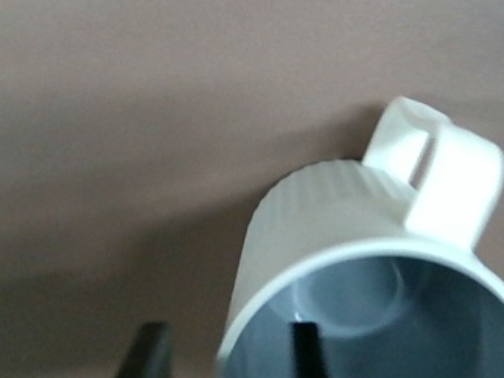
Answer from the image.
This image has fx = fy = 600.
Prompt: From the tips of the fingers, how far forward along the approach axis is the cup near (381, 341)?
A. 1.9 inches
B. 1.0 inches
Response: A

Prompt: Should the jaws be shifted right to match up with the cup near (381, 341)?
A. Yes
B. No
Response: A

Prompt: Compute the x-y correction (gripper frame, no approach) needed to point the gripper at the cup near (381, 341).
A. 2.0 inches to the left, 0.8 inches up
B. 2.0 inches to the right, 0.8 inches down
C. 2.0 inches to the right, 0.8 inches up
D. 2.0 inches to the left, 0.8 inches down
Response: B

